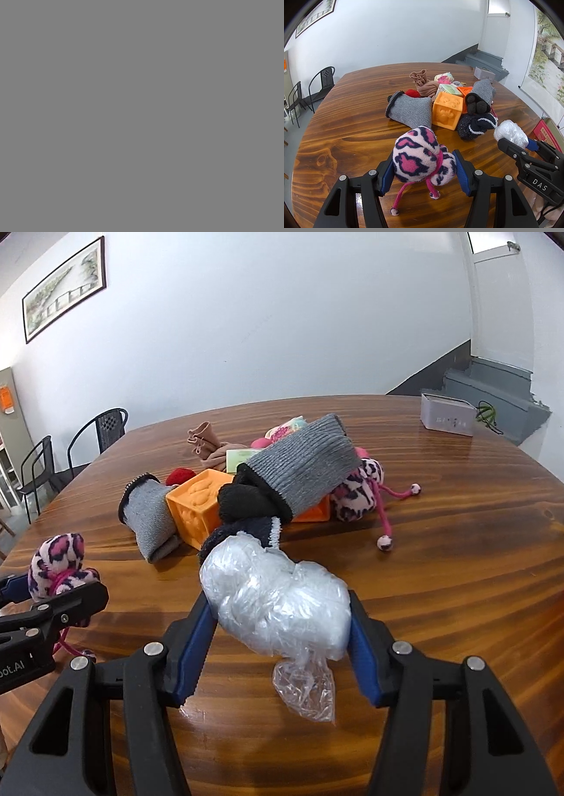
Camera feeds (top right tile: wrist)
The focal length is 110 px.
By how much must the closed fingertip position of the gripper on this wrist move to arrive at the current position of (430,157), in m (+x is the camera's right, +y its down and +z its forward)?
(0.004, -0.007, -0.045)

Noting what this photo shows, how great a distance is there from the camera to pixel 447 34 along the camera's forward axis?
1384mm

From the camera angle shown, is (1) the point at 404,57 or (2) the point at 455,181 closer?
(2) the point at 455,181

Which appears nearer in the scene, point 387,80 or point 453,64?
point 387,80

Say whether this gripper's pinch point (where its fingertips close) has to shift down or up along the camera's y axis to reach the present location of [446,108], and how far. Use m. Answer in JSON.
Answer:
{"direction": "up", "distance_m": 0.062}

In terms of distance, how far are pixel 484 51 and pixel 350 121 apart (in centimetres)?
231.0

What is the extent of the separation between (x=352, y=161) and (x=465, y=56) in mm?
2291

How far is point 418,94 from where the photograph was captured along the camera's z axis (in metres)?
0.256

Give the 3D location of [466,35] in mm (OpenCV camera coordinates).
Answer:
(753, -1631, 1420)

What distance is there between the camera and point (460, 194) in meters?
0.126

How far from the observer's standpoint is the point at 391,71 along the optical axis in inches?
18.87

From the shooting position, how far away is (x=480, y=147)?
18.9cm

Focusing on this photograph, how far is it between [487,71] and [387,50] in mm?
1588

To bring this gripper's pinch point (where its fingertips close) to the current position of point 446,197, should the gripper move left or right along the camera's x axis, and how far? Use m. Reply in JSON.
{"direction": "right", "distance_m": 0.029}

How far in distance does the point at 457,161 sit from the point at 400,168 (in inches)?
2.05

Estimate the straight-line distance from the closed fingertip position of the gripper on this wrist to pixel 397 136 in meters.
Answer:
0.087

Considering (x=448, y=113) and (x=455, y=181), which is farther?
(x=448, y=113)

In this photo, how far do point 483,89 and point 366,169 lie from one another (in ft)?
0.870

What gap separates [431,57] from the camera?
1.653m

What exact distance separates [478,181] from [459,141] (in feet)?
0.448

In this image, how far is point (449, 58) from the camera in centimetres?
172.9

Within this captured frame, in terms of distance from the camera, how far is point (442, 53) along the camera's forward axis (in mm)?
1628

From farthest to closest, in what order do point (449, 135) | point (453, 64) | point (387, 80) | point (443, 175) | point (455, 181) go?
1. point (453, 64)
2. point (387, 80)
3. point (449, 135)
4. point (455, 181)
5. point (443, 175)

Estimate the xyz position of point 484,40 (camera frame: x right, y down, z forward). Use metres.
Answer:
(1.137, -1.618, 1.400)

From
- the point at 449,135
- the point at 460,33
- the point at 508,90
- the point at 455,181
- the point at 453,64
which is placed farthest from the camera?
the point at 460,33

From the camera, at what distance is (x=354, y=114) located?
0.234 meters

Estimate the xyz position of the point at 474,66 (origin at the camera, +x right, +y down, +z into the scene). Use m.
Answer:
(0.855, -1.013, 1.578)
